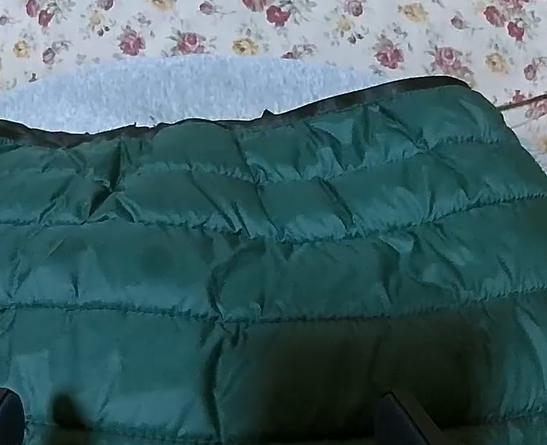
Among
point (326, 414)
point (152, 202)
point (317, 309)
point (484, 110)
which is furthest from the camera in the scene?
point (484, 110)

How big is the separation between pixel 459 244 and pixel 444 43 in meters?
0.322

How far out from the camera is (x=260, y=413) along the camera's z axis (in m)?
0.125

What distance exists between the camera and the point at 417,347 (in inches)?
5.54

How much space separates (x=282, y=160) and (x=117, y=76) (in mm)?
259

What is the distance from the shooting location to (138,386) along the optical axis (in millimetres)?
124

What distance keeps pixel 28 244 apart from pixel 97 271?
0.124 ft

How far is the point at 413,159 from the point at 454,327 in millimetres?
91

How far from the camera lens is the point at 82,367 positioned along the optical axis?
4.89 inches

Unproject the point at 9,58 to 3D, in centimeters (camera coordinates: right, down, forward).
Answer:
(-29.7, -20.2, 43.1)

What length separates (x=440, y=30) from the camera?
41.0 cm

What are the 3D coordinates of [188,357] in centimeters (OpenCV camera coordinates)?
(-2.6, 4.2, 13.3)

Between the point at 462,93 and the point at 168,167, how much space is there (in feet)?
0.563

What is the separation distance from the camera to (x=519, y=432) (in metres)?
0.124

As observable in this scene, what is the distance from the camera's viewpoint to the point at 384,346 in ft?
0.463

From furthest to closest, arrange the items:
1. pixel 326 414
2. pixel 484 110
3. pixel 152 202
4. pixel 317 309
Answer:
pixel 484 110 → pixel 152 202 → pixel 317 309 → pixel 326 414

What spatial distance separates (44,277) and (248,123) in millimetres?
149

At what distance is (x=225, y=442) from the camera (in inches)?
4.68

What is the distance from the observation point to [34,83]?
1.388ft

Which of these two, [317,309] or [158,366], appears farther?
[317,309]

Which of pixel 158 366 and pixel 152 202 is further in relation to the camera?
pixel 152 202

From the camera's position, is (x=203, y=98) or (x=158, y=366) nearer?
(x=158, y=366)

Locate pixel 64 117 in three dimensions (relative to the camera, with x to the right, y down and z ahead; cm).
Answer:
(-20.6, -11.1, 40.6)
